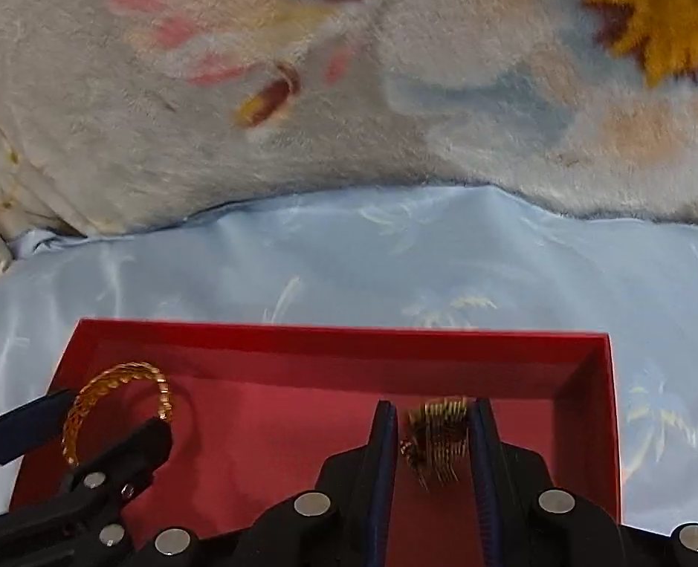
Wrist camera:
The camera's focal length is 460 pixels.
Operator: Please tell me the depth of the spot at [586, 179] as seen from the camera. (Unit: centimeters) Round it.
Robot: Roughly 21 cm
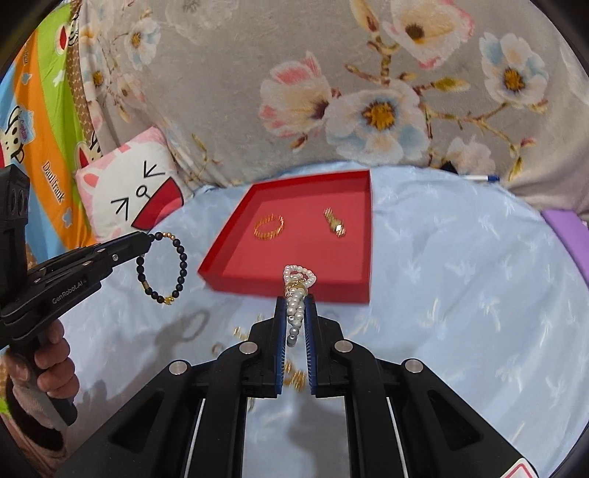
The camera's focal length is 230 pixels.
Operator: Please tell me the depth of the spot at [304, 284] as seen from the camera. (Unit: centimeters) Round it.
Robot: Roughly 14 cm
